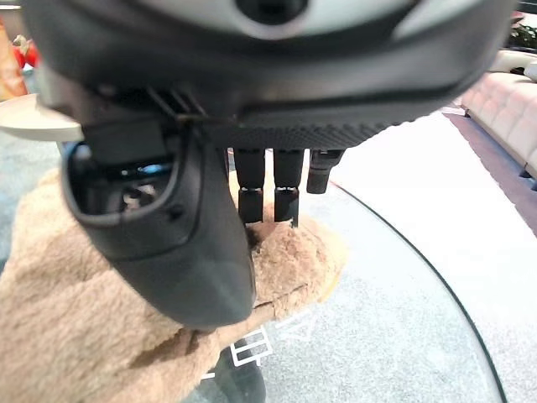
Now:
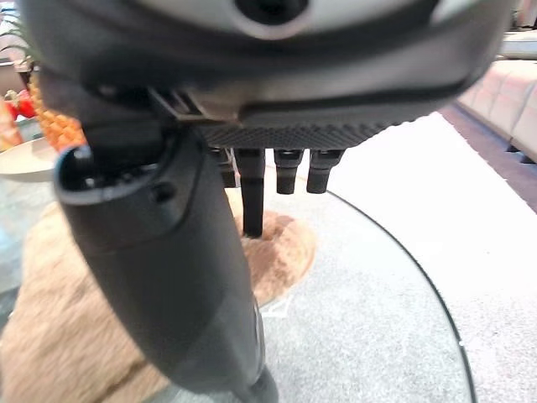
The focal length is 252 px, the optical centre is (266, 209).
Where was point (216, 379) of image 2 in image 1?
out of view
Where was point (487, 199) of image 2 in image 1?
[495, 222]
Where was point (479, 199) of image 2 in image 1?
[487, 221]
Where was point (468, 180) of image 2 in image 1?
[478, 199]
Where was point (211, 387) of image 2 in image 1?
out of view
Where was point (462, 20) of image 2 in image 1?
on the gripper
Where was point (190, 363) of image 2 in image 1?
out of view
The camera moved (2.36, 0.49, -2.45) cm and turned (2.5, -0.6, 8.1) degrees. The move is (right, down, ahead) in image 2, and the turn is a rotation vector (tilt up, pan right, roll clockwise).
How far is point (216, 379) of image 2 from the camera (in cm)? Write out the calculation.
In image 1: out of view, so can't triangulate
Depth ~ 10.5 cm
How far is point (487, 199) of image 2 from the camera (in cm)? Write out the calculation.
In image 1: (495, 222)
Lens distortion: small
Without the rotation = (495, 222) rotated by (-2.5, 0.6, -8.1) degrees = (500, 200)
Disparity in x = 500 - 487 = 13 px
Pixels from centre = 500 - 266 = 234 px
Depth = (focal length * move right - pixels from centre * move ahead) / disparity = (252 * 2.36 - 234 * (-2.45)) / 13 = (594.72 - (-573.3)) / 13 = 1168.02 / 13 = 89.8 cm
